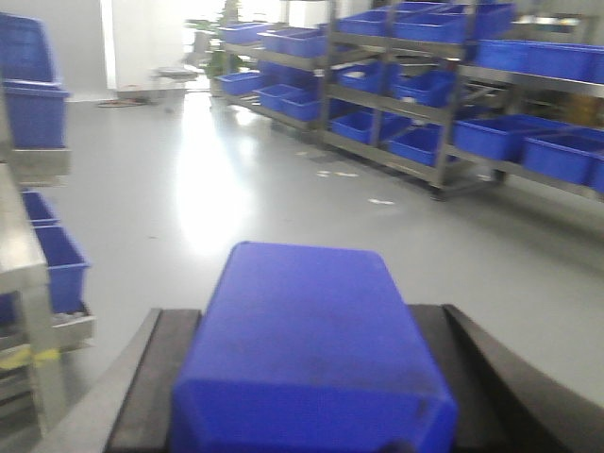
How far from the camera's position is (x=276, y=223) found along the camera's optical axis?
2.674 meters

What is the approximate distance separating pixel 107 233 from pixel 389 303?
2.562 metres

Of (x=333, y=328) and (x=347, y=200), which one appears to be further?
(x=347, y=200)

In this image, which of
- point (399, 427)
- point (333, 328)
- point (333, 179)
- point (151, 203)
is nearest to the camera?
point (399, 427)

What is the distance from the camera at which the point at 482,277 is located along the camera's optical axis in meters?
2.156

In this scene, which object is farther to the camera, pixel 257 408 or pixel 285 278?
pixel 285 278

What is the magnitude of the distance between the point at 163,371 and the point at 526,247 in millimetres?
2651

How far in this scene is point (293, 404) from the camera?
0.219 feet

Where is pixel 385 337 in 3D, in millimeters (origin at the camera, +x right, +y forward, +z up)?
(15, 83, -22)

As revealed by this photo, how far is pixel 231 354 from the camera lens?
7.6 centimetres

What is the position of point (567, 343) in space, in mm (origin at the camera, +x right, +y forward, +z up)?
(991, 1734, -490)

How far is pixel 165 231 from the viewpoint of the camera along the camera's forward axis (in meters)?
2.527

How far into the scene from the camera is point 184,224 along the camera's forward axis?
2.622m

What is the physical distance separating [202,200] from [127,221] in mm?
500

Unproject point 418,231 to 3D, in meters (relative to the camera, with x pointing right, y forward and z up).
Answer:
(0.664, 2.599, -0.117)

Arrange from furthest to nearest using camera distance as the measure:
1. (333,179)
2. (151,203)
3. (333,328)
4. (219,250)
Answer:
1. (333,179)
2. (151,203)
3. (219,250)
4. (333,328)

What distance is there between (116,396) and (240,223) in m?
2.599

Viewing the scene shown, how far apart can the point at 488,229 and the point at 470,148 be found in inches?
19.05

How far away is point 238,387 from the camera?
0.069 m

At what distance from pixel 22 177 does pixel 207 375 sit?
1.313 metres

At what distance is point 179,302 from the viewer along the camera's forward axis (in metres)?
1.927

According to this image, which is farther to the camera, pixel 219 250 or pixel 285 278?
pixel 219 250

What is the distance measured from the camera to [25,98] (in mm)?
1170
